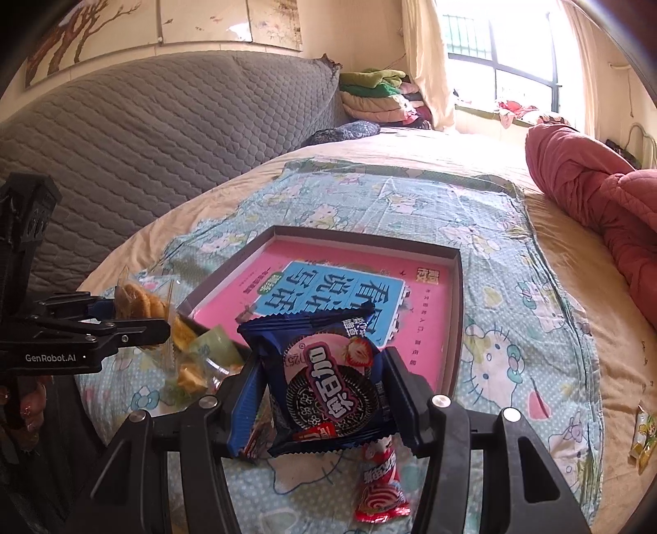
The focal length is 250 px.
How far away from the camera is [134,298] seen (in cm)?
14.5

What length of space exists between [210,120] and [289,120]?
0.482m

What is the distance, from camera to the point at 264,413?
18.1 cm

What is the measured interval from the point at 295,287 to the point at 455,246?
0.259 m

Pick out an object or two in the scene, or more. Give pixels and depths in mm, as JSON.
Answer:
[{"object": "blue cookie packet", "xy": [328, 382], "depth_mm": 98}, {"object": "red candy packet", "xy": [379, 489], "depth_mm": 123}]

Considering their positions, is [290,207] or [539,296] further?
[290,207]

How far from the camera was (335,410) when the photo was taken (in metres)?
0.096

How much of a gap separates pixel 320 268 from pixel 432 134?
1394 mm

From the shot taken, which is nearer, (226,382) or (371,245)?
(226,382)

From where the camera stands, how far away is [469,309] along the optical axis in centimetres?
26.6

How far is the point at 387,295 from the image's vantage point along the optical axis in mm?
295

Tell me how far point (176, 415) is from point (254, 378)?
0.117 feet

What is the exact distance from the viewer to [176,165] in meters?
0.617

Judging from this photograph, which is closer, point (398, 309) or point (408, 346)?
point (408, 346)

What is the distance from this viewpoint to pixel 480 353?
21.8 cm

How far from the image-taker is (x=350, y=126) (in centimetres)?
120.2

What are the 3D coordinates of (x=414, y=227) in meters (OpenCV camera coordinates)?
(0.158, -0.107, 0.418)

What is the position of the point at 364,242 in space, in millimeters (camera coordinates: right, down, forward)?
(56, -66, 363)
